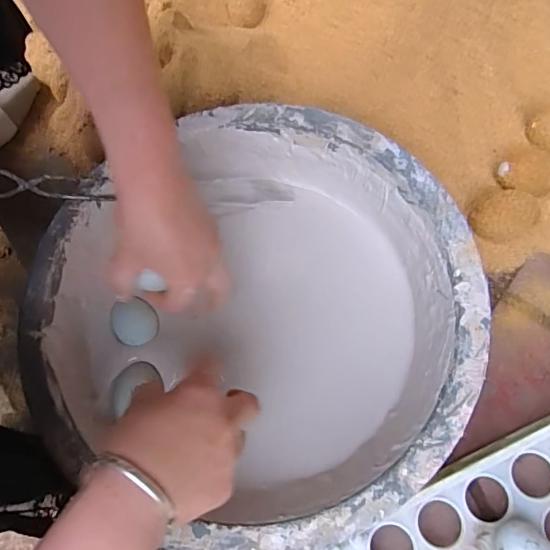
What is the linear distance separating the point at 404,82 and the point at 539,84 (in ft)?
0.506

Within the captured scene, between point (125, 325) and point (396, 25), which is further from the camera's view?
point (396, 25)

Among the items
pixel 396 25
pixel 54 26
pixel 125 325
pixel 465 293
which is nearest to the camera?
pixel 54 26

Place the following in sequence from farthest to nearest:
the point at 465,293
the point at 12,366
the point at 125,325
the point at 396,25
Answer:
the point at 12,366, the point at 396,25, the point at 125,325, the point at 465,293

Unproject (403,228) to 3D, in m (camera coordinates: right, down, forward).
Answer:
(0.126, -0.045, 0.451)

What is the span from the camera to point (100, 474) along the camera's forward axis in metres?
0.243

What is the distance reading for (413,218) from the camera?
0.429 m

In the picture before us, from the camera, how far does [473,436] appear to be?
430mm

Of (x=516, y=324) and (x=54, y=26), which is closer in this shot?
(x=54, y=26)

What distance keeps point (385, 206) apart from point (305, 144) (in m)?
0.102

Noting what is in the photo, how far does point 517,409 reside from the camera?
0.440m

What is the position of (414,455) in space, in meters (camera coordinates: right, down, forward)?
(0.103, 0.133, 0.334)

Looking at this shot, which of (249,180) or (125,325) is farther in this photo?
(249,180)

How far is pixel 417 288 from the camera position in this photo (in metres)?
0.435

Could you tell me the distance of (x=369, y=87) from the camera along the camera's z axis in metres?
0.492

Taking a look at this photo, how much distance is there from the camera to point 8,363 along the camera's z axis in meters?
0.598

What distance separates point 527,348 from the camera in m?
0.461

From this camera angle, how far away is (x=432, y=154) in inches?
19.41

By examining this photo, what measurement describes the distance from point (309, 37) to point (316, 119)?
0.152 meters

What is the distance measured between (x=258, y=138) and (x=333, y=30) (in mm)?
169

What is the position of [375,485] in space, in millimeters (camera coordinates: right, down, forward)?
(73, 154, 329)

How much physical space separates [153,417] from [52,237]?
23.5 cm

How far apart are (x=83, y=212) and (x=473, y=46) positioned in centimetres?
44.0
